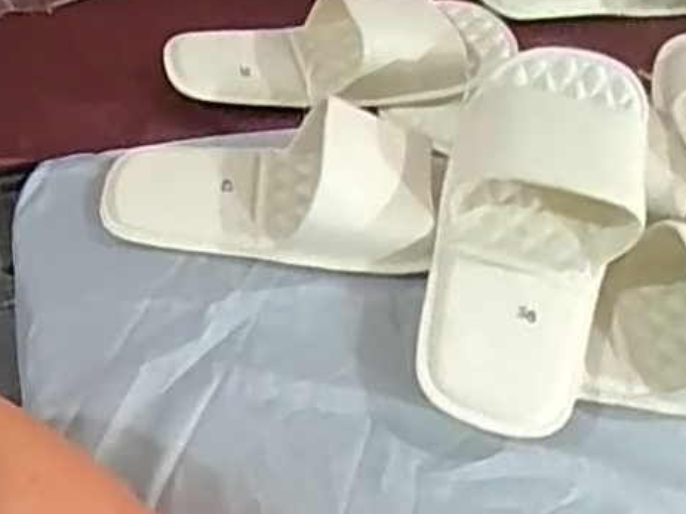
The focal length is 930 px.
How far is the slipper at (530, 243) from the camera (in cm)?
50.6
